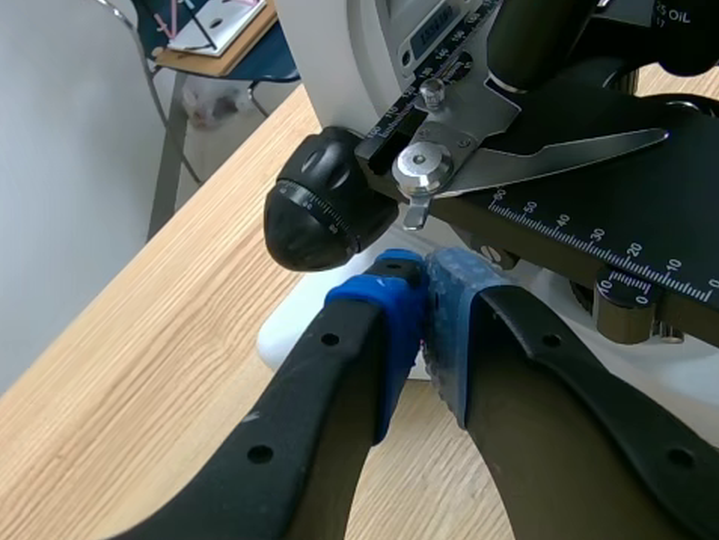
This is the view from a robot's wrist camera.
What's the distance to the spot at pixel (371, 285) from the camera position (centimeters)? Roughly 11.3 centimeters.
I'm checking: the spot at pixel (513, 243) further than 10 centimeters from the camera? Yep.
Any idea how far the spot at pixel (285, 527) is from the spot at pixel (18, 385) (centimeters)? Roughly 46.9 centimeters.
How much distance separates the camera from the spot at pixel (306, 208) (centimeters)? Roughly 25.0 centimeters.
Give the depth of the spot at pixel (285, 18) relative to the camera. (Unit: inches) Roughly 8.5 inches.
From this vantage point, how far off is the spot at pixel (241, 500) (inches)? Roughly 2.5 inches.
